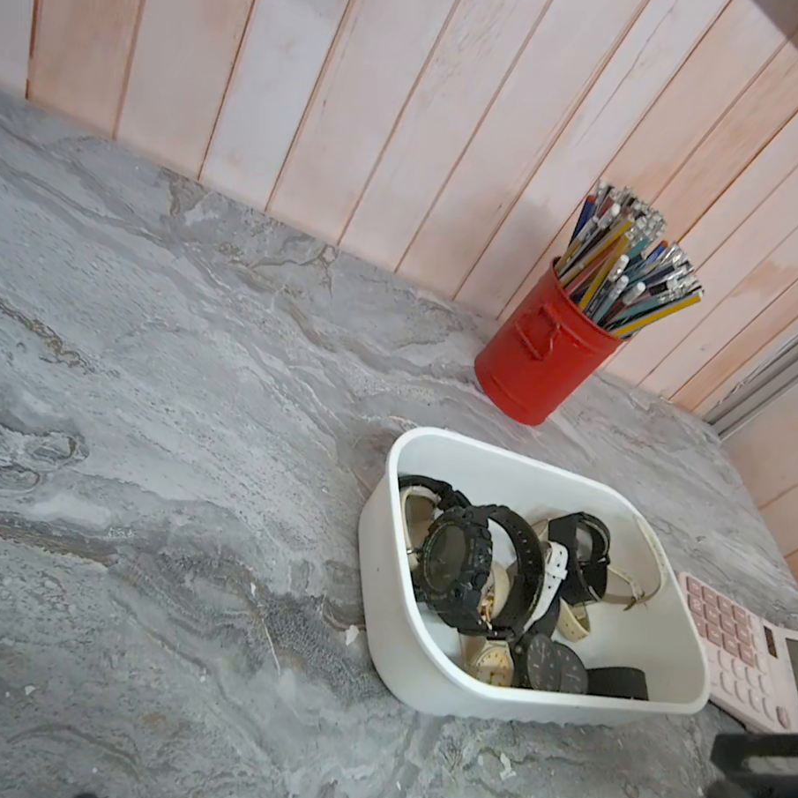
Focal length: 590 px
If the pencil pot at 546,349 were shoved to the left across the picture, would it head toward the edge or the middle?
the middle
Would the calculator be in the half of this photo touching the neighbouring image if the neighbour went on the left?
no
